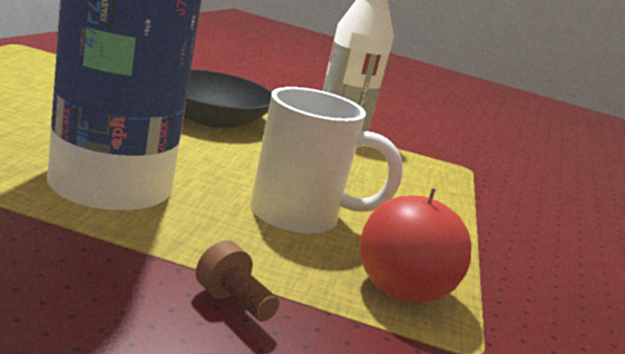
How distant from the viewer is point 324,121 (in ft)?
1.411

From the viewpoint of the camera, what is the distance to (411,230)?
37.8 centimetres

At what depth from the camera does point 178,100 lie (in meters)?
0.431

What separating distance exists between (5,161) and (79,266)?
0.471 ft

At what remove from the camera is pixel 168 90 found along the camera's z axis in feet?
1.369

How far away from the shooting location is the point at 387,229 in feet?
1.261

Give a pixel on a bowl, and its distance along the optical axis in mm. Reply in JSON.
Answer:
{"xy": [225, 95], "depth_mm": 681}

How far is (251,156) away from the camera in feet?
1.883

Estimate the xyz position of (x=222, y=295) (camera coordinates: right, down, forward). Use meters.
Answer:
(-0.051, 0.066, 0.366)

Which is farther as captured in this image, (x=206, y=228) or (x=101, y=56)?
(x=206, y=228)

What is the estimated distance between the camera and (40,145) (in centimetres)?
49.9

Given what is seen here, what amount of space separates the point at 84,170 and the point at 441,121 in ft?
1.682

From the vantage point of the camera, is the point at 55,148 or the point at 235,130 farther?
the point at 235,130

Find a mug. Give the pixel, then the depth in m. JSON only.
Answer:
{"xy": [314, 161], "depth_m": 0.441}

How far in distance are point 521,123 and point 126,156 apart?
2.100ft

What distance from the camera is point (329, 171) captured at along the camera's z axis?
17.63 inches

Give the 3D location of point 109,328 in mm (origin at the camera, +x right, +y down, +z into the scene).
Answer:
(-101, 76, 323)

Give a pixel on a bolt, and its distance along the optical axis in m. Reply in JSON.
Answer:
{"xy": [234, 278], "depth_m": 0.352}

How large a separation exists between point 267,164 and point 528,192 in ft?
1.026

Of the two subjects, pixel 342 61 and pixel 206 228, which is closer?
pixel 206 228
